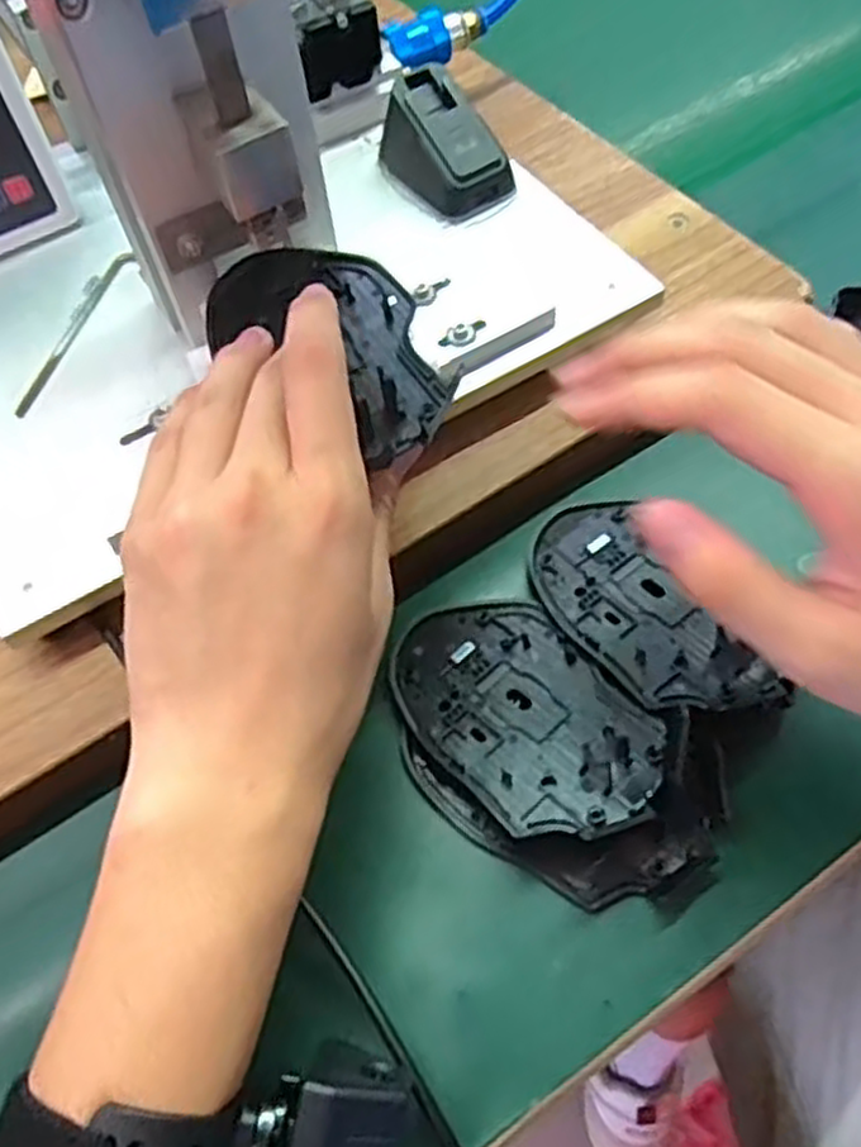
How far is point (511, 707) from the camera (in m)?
0.334
